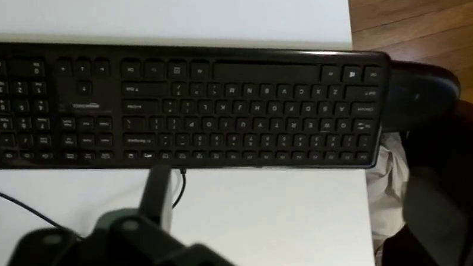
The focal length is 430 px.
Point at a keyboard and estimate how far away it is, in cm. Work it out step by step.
Pixel: (75, 106)
Opposite edges: (171, 165), (174, 47)
Apparent span = sqrt((174 - 171)**2 + (165 - 47)**2) = 118 px
Real span ~ 13.1 cm
Distance from the camera = focal length * real span / apparent span = 430 * 13.1 / 118 = 47.7 cm
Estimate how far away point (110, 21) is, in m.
0.44
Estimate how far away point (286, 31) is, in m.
0.46
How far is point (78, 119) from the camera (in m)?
0.46
